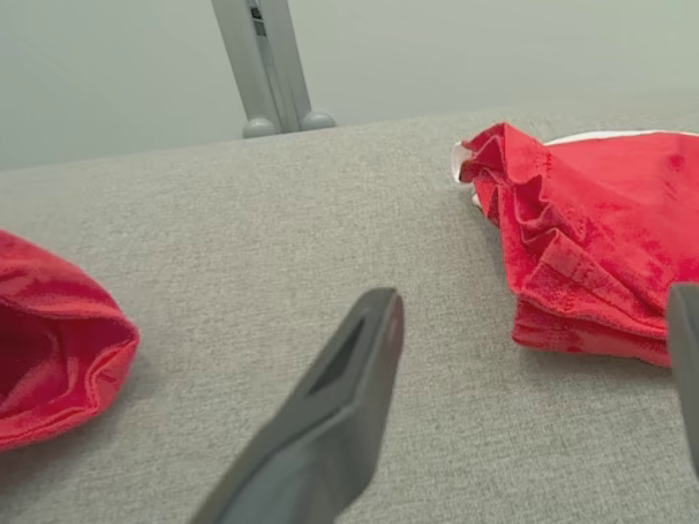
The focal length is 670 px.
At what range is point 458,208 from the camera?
343mm

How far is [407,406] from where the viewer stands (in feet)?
0.788

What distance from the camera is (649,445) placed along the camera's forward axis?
0.680 ft

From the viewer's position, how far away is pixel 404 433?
231 mm

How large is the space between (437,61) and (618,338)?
64.6 centimetres

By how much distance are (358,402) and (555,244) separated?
0.461 feet

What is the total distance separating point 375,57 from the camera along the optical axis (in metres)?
0.801

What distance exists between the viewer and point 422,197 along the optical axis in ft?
1.177

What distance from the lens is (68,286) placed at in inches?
9.80

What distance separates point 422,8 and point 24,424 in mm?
662

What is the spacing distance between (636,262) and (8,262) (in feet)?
0.679

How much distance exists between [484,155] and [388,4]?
54.7 centimetres

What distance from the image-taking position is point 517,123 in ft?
1.433

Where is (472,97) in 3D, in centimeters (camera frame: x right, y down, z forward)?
(15.2, -20.8, 82.5)

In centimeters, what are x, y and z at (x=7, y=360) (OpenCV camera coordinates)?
(-11.9, 3.5, 26.8)

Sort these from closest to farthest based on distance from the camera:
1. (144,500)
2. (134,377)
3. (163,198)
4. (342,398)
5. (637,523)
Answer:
(342,398)
(637,523)
(144,500)
(134,377)
(163,198)

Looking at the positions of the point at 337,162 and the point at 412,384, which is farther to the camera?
the point at 337,162

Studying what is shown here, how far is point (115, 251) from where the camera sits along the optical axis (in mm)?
360

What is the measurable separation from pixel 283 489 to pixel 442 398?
0.171m

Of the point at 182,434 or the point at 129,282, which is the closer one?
the point at 182,434

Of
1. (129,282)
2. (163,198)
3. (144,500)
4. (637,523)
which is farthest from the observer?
(163,198)

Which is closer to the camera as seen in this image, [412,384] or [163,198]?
[412,384]

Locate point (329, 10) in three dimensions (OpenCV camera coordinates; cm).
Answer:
(-2.2, -28.6, 77.3)
